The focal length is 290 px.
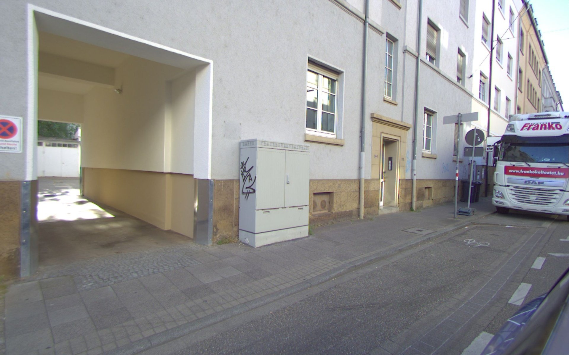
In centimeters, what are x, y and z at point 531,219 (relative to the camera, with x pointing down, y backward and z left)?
(146, -975, -832)

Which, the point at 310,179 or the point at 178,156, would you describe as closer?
the point at 178,156

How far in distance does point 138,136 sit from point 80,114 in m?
7.08

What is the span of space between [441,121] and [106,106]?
42.2ft

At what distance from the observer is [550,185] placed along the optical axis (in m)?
9.80

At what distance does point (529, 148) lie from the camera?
10.5 metres

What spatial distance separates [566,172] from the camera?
9.49m

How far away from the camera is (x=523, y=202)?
10291mm

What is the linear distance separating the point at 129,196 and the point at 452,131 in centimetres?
1352

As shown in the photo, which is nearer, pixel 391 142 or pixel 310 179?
pixel 310 179

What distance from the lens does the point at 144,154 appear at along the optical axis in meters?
7.10

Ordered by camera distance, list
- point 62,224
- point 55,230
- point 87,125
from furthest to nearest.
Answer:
point 87,125 > point 62,224 > point 55,230

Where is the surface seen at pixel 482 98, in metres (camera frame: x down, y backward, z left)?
(-4.12, -16.64, -11.40)

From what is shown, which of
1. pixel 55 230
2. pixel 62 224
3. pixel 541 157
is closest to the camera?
pixel 55 230

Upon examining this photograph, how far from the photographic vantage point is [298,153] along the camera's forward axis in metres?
5.78

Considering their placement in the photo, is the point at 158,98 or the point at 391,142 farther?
the point at 391,142

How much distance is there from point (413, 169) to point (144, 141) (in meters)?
8.95

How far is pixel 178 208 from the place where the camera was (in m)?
6.16

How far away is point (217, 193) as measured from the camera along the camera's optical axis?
5182 millimetres

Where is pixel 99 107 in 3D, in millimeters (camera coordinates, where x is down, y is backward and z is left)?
(-2253, -10334, 6362)

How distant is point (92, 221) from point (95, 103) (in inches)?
232

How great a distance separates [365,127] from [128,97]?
661cm

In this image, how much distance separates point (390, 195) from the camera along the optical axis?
1020 centimetres
